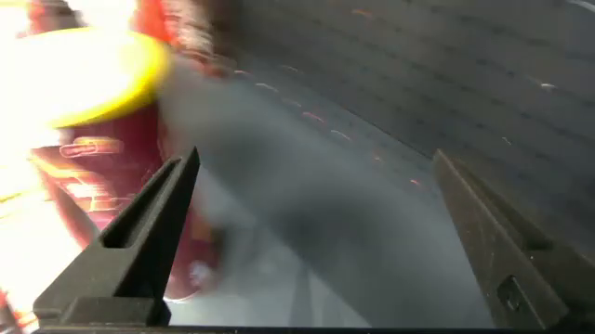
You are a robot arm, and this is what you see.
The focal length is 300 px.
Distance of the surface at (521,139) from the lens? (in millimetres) 291
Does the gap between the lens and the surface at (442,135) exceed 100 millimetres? Yep.
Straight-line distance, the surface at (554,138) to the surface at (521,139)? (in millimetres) 25
